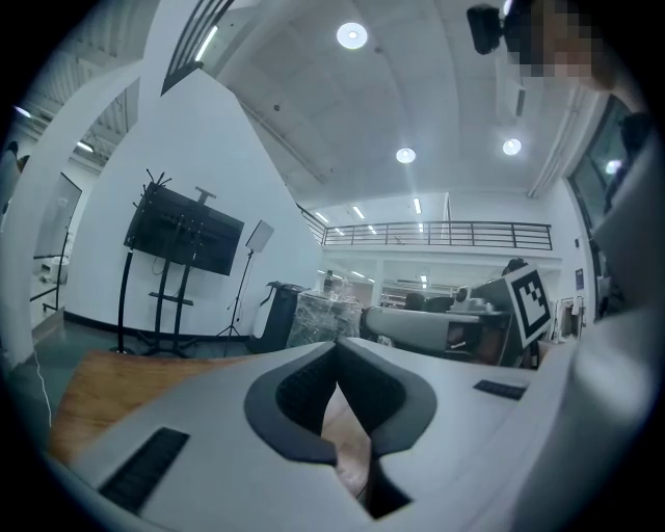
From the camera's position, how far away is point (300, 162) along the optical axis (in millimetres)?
5623

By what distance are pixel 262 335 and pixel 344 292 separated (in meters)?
1.26

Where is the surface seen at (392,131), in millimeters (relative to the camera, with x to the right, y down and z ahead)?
(1718, -3976, 3694)

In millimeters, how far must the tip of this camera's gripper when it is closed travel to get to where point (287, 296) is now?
1933

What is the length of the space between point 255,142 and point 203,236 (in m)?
1.74

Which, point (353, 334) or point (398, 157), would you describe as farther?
point (398, 157)

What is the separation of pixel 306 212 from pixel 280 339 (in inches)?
178.25

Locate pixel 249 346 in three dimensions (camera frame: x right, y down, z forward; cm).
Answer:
(-117.9, 114.4, 189.8)

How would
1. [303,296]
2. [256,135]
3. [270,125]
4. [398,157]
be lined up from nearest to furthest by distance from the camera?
[303,296] → [256,135] → [398,157] → [270,125]

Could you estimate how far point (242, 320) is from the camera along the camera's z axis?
81.32 inches

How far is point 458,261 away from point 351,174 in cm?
483.3

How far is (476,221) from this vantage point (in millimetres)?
3569

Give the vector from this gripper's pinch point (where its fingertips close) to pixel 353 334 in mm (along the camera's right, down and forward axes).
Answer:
(193, 670, 1443)

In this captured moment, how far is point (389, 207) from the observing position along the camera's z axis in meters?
6.62

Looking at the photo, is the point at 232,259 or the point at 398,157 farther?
the point at 398,157

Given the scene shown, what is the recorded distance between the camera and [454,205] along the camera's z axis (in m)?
4.58

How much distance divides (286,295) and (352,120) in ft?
16.93

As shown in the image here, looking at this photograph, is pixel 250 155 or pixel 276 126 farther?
pixel 276 126

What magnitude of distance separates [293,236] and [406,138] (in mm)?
4484

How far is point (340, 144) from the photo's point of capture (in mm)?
4635

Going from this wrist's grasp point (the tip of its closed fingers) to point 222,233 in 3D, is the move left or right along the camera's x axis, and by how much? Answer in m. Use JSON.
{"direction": "left", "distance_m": 1.278}

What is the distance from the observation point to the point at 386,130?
3725 millimetres

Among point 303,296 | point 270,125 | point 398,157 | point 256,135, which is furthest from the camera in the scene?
point 270,125

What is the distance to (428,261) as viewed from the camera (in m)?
4.01

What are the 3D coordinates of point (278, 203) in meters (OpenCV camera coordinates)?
(-0.953, -1.063, 2.523)

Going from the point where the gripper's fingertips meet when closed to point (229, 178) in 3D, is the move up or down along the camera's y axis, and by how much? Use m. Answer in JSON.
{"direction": "up", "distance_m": 1.236}

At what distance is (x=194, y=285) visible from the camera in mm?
1535
